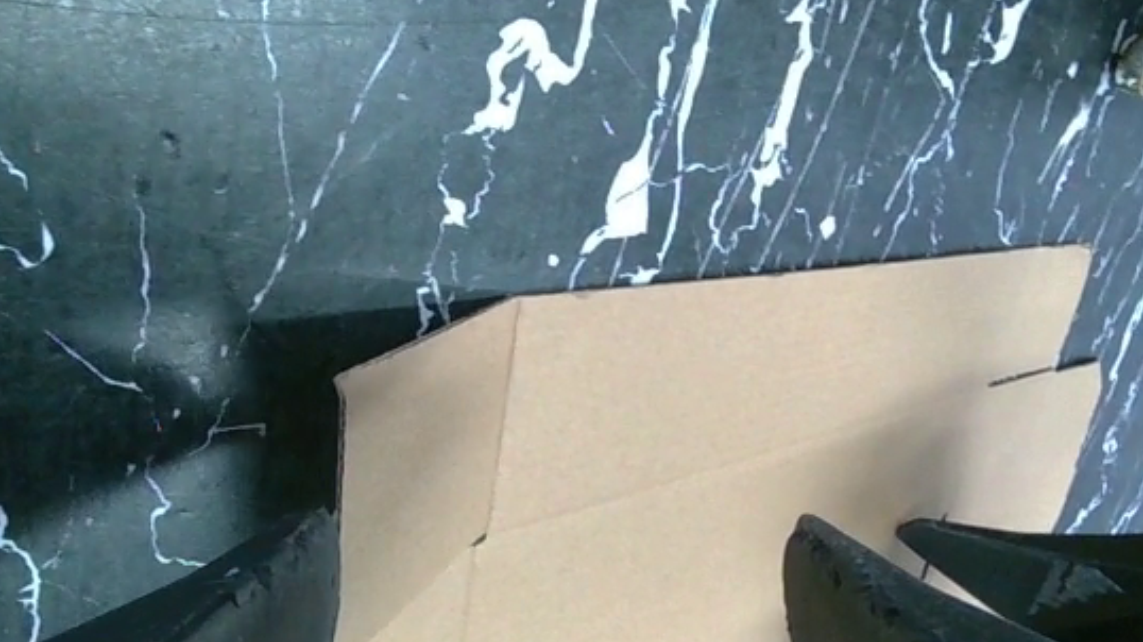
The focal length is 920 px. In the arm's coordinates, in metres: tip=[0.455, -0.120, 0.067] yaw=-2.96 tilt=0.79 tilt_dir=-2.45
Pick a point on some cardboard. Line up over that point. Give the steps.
Cardboard: at (598, 443)
Spot straight below the gripper: (399, 402)
Offset right in the picture ~ 0.052 m
Offset up in the picture ~ -0.031 m
Picture right, in the arm's axes = (cos(yaw), sin(yaw)) = (cos(-2.96), sin(-2.96)) = (-0.984, -0.181)
Picture up, in the arm's axes = (-sin(yaw), cos(yaw)) = (0.181, -0.984)
Move = offset right * picture right + offset up * picture up = 0.052 * (-0.984, -0.181) + (-0.031) * (0.181, -0.984) = (-0.057, 0.021) m
Goal = tip + move = (0.455, -0.120) + (-0.057, 0.021) = (0.398, -0.099) m
Length of the move = sqrt((-0.057)**2 + 0.021**2) = 0.061 m
Already lined up (within 0.02 m)? 0.061 >= 0.02, so no
